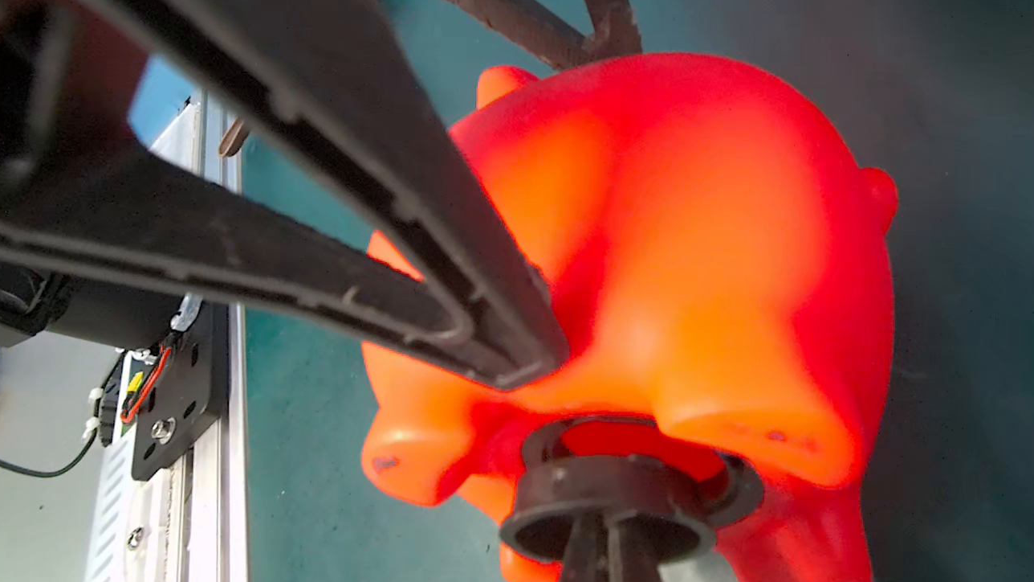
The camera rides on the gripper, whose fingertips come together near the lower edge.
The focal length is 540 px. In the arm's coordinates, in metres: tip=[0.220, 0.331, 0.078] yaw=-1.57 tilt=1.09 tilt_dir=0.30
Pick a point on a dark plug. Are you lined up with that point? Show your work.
Dark plug: pixel (617, 514)
Spot straight below the gripper: (717, 564)
Offset right in the image ≈ 0.008 m (as if seen from straight overhead; perspective puts the point's pixel left of the landing spot)
Offset up in the image ≈ 0.004 m
Image right, in the arm's axes = (cos(yaw), sin(yaw)) = (cos(-1.57), sin(-1.57)) = (0.001, -1.000)
Image up, in the arm's axes = (-sin(yaw), cos(yaw)) = (1.000, 0.001)
Move = offset right × image right + offset up × image up = 0.008 × (0.001, -1.000) + 0.004 × (1.000, 0.001) = (0.004, -0.008) m
New position = tip + move = (0.220, 0.331) + (0.004, -0.008) = (0.224, 0.323) m
Length of the move = √(0.004² + (-0.008)²) = 0.009 m
Lined up (within 0.02 m)? 0.009 < 0.02, so yes
